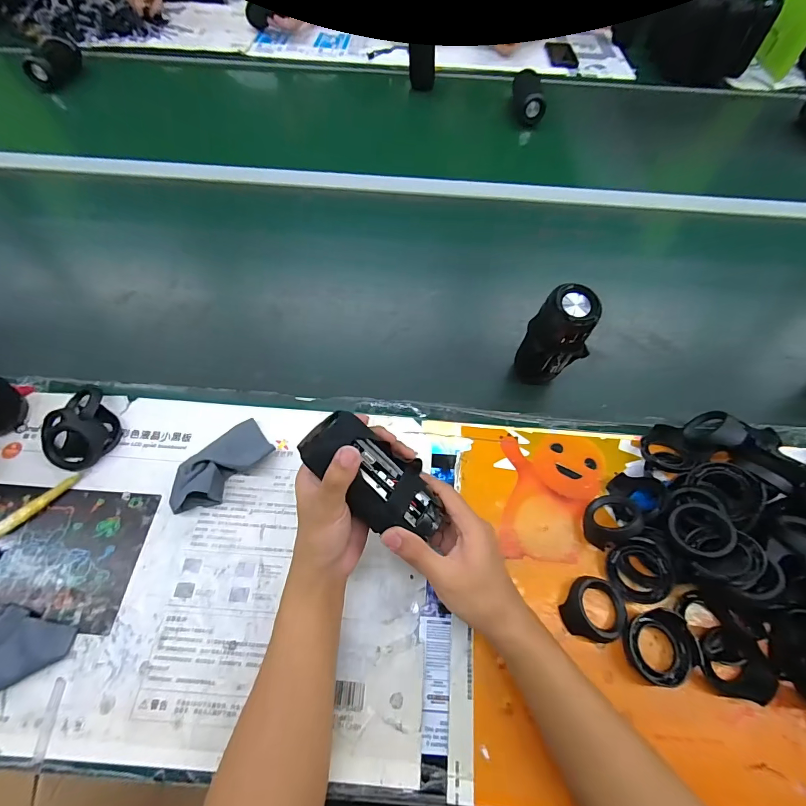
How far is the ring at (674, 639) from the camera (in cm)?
38.7
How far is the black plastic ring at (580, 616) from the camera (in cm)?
40.4
